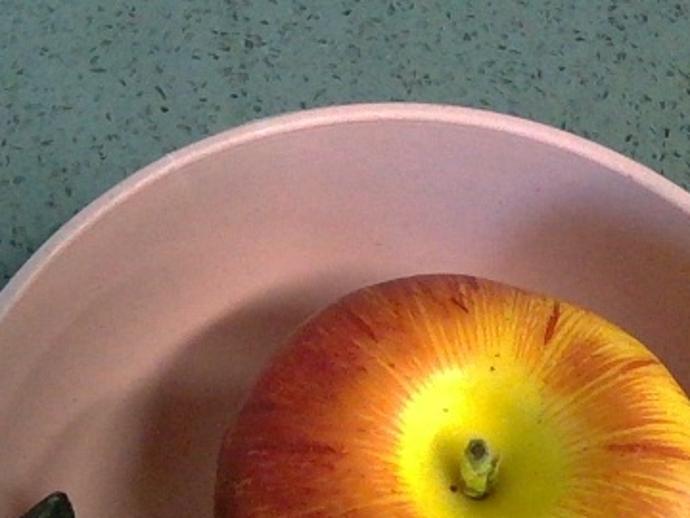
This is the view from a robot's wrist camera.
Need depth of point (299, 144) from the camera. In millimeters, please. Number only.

125

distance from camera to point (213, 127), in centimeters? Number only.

19.1

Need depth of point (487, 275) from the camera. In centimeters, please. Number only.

14.5

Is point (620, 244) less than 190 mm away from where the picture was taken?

yes

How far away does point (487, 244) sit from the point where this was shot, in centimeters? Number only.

14.1

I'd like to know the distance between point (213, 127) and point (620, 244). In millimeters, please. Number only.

104

